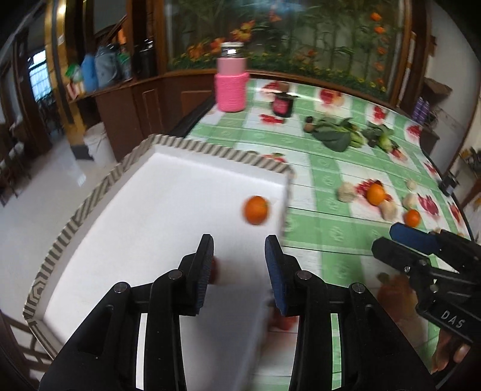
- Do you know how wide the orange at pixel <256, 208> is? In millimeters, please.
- 27 mm
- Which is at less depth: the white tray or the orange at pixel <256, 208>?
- The orange
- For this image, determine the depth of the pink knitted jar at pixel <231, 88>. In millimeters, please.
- 396 mm
